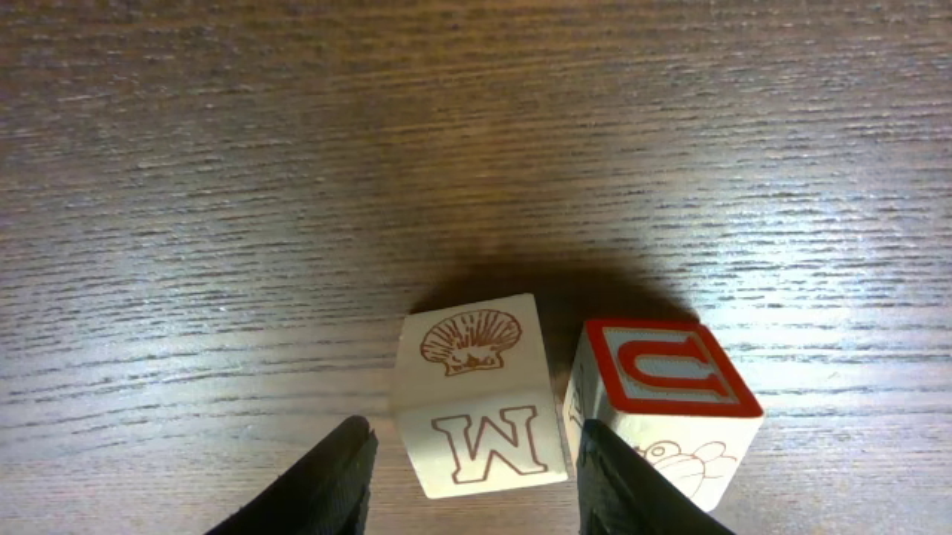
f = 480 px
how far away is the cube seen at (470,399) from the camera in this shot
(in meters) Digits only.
0.091
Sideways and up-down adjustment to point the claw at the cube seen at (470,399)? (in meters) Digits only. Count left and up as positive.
(0.000, 0.010)
